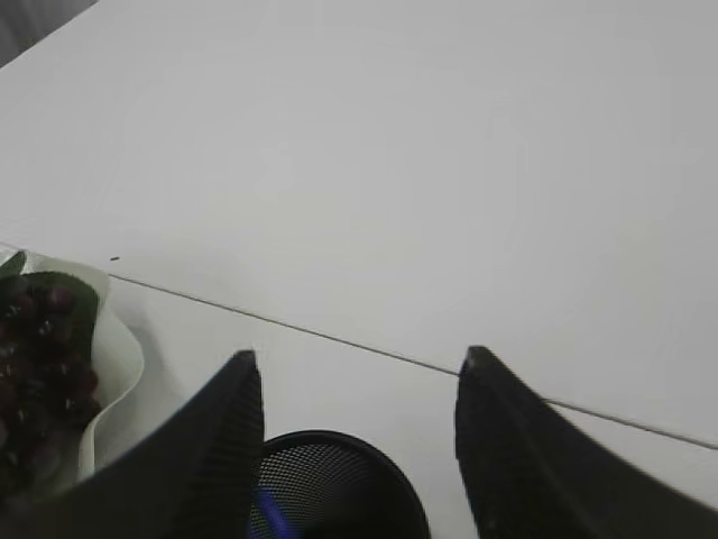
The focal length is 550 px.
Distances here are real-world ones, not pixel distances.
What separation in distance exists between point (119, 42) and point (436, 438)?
0.644 meters

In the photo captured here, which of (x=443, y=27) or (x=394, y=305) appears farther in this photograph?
(x=443, y=27)

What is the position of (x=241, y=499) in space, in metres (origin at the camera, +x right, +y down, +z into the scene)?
(-0.021, 0.045, 0.099)

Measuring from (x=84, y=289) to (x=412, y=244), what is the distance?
21.3cm

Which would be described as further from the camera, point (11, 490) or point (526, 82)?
point (526, 82)

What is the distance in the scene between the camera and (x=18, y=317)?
0.300 metres

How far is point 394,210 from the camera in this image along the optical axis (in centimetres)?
42.0

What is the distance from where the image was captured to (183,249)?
1.387ft

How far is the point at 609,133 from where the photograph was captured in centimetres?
44.6

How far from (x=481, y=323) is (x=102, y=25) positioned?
2.231ft

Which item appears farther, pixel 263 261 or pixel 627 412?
pixel 263 261

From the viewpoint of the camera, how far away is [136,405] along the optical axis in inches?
13.16

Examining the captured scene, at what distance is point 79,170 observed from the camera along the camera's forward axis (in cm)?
51.4

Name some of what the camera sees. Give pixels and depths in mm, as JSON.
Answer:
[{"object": "holder", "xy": [337, 487], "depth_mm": 204}]

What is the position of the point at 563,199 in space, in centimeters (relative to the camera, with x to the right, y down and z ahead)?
(14.8, -3.6, 40.3)

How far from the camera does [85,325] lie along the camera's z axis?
32.6 centimetres

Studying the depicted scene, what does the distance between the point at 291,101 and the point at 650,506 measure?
1.717 ft

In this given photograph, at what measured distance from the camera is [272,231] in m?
0.423
